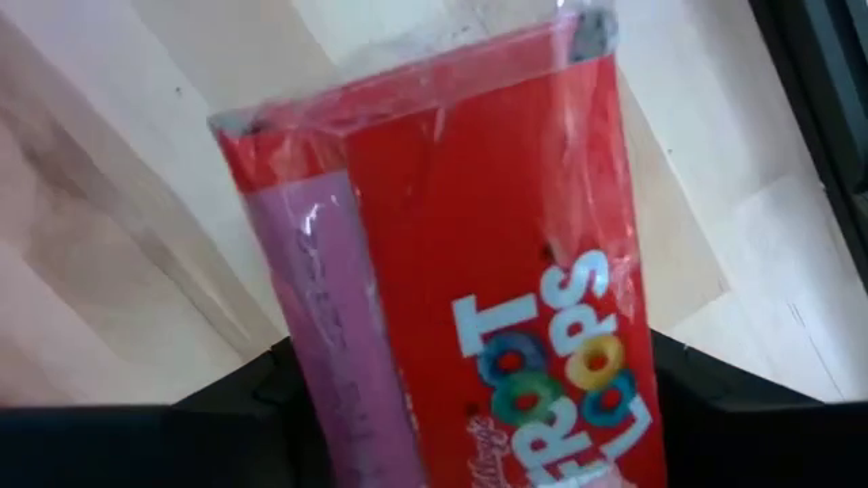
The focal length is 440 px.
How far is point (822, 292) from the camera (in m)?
0.191
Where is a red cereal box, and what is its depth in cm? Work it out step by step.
Position in the image: (431, 180)
Endpoints: (277, 291), (636, 247)
Apparent size = sqrt((636 - 277)^2 + (291 - 247)^2) = 362 px
Physical size: about 4.7 cm
Distance from the camera = focal length * physical size / apparent size = 440 * 4.7 / 362 = 5.7 cm
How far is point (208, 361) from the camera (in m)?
0.173
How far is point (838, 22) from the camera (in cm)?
15.0
